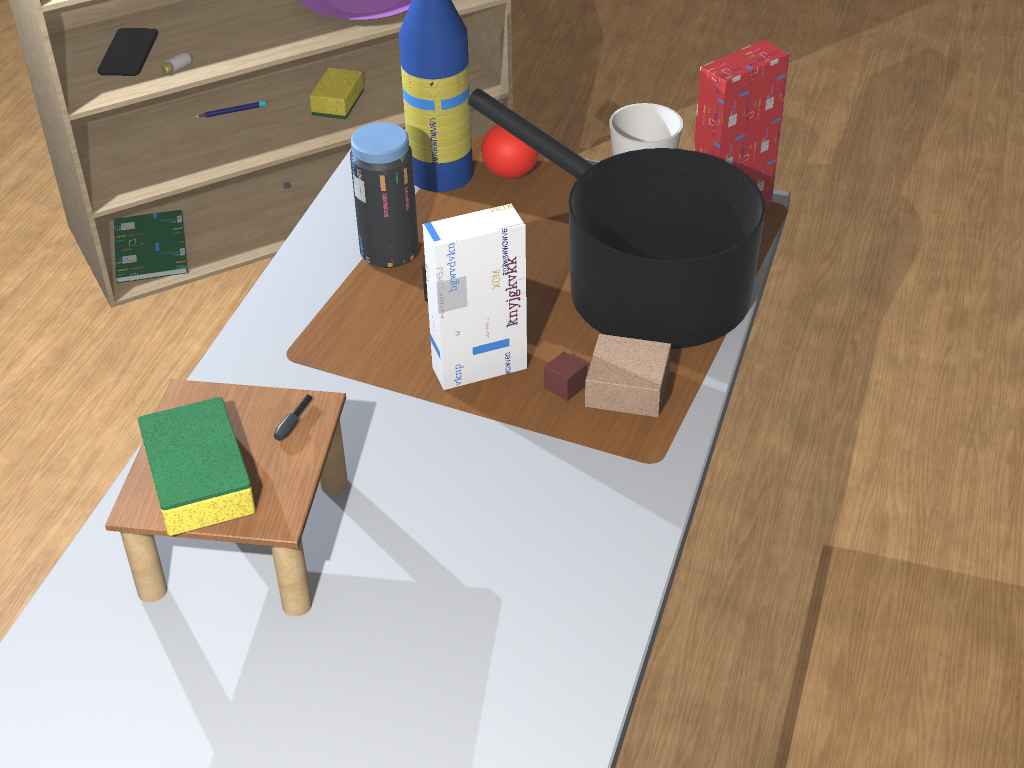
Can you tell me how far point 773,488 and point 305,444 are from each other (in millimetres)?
1113

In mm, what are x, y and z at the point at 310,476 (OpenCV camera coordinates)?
(-171, 78, 1274)

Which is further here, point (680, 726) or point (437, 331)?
point (680, 726)

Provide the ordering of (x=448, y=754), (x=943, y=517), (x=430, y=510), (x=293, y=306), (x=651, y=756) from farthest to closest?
1. (x=943, y=517)
2. (x=651, y=756)
3. (x=293, y=306)
4. (x=430, y=510)
5. (x=448, y=754)

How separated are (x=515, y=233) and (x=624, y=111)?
0.36m

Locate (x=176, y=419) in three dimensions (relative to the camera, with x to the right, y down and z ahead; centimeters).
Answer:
(-28.4, 3.0, 127.5)

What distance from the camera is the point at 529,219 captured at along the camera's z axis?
5.628 ft

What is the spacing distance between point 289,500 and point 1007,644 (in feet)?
3.88

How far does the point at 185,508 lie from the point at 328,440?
5.90 inches

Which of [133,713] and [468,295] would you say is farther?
[468,295]

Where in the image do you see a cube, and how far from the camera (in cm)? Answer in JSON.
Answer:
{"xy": [565, 376], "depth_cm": 147.1}

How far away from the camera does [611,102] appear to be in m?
3.06

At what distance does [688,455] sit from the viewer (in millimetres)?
1430

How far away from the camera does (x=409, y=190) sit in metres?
1.60

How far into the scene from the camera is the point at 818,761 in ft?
6.23

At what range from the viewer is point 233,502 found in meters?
1.23

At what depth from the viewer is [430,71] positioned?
1.65m

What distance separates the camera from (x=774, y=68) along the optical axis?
1594 millimetres
